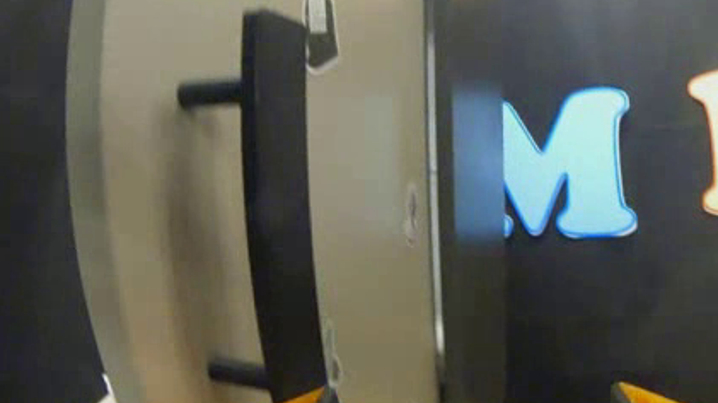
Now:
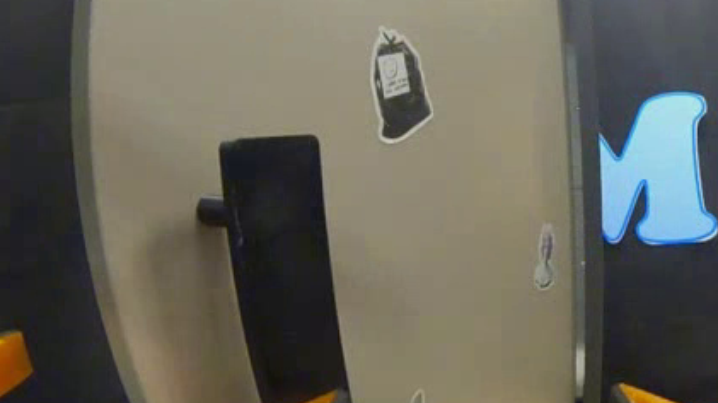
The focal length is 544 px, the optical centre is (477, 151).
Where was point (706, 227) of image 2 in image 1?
[625, 222]
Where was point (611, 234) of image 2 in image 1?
[532, 225]
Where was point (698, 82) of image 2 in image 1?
[622, 79]
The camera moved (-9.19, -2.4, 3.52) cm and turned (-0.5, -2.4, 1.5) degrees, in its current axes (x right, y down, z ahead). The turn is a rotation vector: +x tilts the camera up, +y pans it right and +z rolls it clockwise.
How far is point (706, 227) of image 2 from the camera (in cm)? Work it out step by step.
In image 1: (625, 222)
Lens distortion: too large to triangulate
Estimated depth: about 80.2 cm
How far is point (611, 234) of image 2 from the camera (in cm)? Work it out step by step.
In image 1: (532, 225)
Lens distortion: too large to triangulate
Estimated depth: about 83.3 cm
